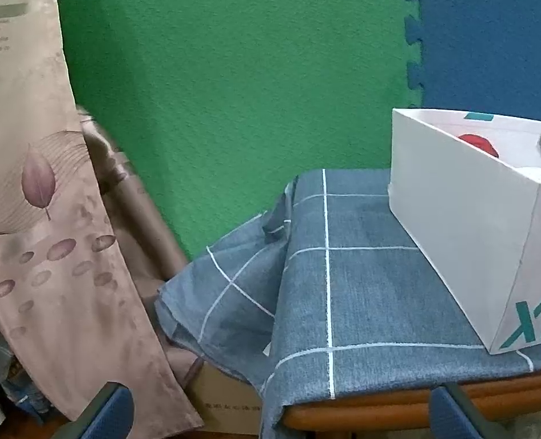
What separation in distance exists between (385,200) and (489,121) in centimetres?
15.8

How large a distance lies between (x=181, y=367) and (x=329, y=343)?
1.334 feet

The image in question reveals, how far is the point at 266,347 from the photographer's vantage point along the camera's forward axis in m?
0.493

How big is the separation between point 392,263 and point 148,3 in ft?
1.870

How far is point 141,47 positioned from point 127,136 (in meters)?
0.175

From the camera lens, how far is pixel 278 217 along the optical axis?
1.714 ft

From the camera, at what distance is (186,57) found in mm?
547

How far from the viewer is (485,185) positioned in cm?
17.6

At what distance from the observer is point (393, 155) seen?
33.8 centimetres

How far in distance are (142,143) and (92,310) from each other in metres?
0.317

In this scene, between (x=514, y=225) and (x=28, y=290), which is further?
(x=28, y=290)

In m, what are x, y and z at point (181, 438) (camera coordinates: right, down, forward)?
(-0.191, 0.444, 0.610)

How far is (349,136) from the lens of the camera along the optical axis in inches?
21.78

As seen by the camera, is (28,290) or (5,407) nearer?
(28,290)

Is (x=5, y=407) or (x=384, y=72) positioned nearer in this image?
(x=384, y=72)

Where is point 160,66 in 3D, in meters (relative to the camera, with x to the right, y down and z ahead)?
(-0.190, -0.277, 0.562)

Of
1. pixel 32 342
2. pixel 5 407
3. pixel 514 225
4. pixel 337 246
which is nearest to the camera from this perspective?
pixel 514 225

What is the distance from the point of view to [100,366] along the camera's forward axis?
1.624 feet

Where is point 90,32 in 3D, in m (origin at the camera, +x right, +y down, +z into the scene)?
(-0.338, -0.373, 0.541)

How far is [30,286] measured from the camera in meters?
0.447

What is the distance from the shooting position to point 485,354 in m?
0.174

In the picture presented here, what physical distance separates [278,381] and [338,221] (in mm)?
199

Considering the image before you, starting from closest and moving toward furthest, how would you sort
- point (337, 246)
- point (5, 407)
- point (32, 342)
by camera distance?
point (337, 246) → point (32, 342) → point (5, 407)
